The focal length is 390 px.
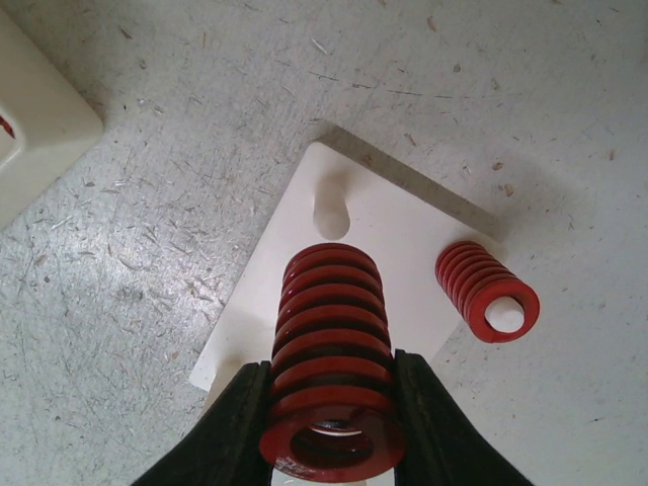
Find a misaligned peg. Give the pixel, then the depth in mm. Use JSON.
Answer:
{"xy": [331, 208], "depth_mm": 147}

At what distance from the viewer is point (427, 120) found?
0.200 m

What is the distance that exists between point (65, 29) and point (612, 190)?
291 mm

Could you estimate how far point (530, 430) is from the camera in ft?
0.864

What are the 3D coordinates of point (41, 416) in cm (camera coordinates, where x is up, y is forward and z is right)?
(-11.6, 25.8, -18.6)

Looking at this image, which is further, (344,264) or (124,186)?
(124,186)

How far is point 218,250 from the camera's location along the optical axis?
0.727 feet

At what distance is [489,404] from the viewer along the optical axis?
0.840 ft

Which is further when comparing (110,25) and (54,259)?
(54,259)

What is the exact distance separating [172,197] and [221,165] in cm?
3.3

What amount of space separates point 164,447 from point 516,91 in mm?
305

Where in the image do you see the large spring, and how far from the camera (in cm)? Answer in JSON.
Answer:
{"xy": [329, 345], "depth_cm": 8.7}

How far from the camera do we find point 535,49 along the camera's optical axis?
0.190 meters

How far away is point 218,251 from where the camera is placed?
222mm

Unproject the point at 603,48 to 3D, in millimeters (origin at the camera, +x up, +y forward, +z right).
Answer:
(94, 190, 138)

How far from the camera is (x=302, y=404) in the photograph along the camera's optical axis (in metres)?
0.075

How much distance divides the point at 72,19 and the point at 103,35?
0.050 ft

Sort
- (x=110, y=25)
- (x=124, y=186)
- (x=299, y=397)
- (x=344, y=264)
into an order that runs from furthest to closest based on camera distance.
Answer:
(x=124, y=186) → (x=110, y=25) → (x=344, y=264) → (x=299, y=397)

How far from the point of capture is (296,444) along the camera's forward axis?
0.084m
